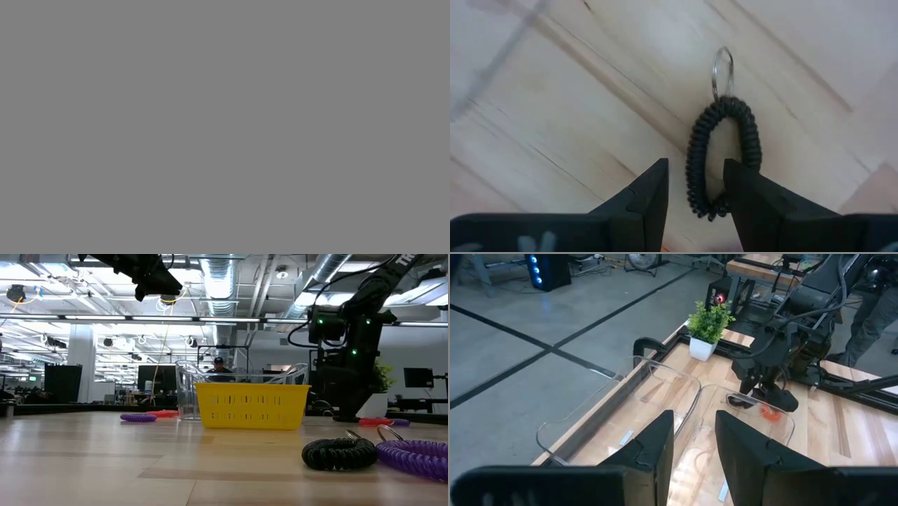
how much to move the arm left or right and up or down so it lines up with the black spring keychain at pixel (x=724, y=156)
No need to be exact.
Right 14 millimeters, up 3 millimeters.
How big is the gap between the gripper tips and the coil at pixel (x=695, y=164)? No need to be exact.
1 millimeter.
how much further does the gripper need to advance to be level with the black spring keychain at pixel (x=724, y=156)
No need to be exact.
5 millimeters.
